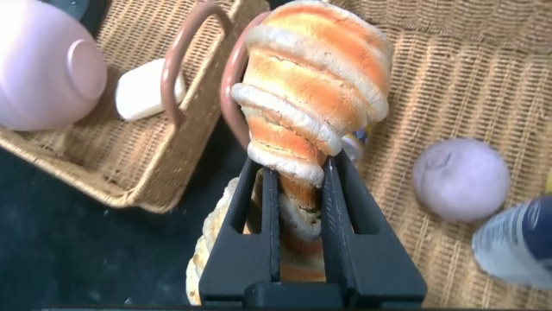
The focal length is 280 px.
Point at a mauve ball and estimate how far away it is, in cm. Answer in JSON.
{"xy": [461, 174], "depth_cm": 20.5}
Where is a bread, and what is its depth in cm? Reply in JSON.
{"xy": [309, 95], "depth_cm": 9.7}
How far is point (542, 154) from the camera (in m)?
0.241
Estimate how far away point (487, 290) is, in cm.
22.6
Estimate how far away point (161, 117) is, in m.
0.353
